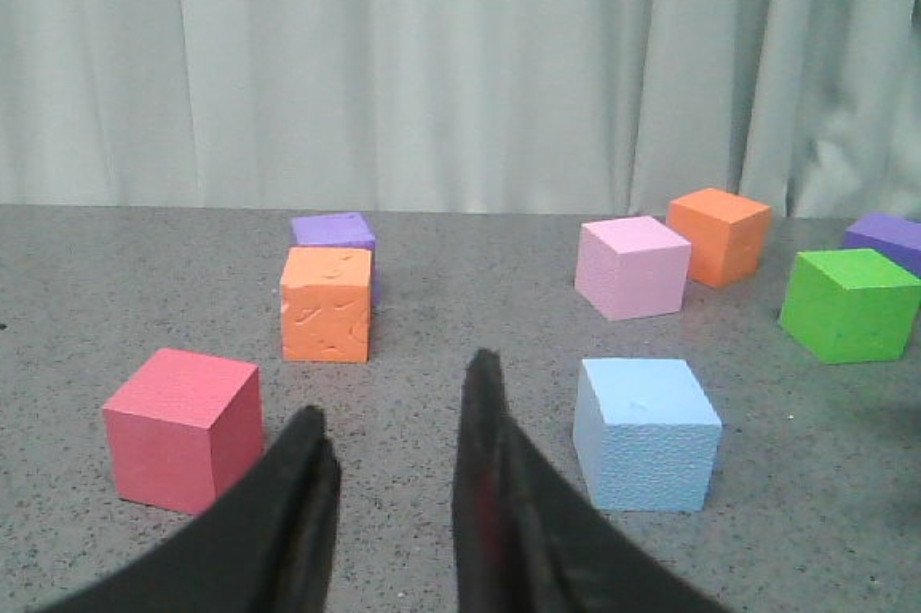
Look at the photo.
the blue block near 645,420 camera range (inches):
15.9
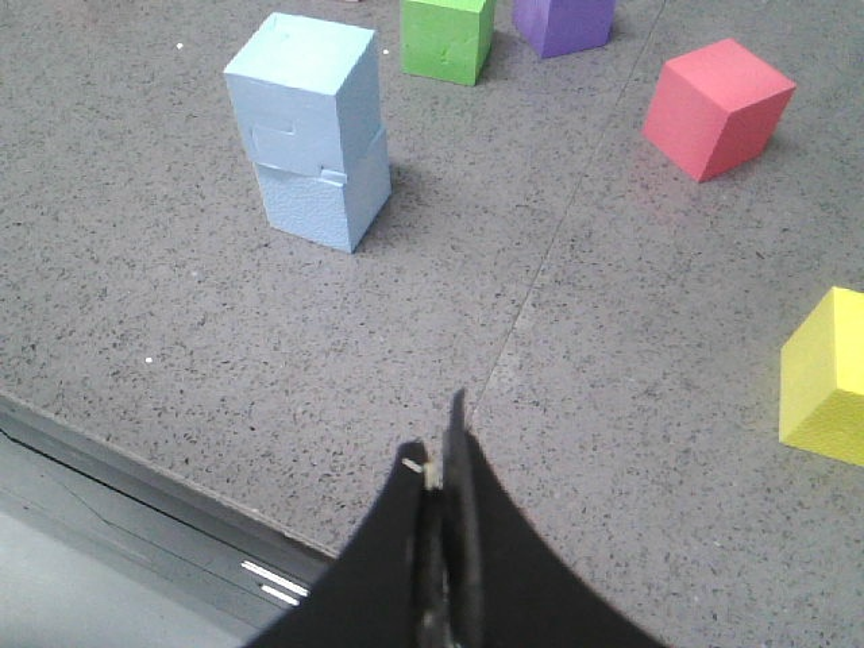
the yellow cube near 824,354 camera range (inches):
12.9
